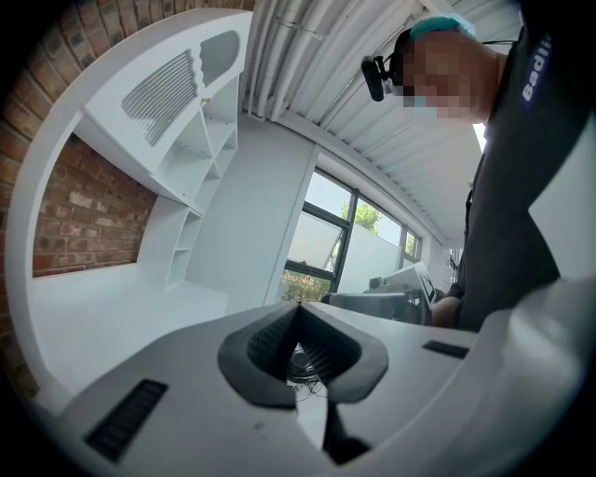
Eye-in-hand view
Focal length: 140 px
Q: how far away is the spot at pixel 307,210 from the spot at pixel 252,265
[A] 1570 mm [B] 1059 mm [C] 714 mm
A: B
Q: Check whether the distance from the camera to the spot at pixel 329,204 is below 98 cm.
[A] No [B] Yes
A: A
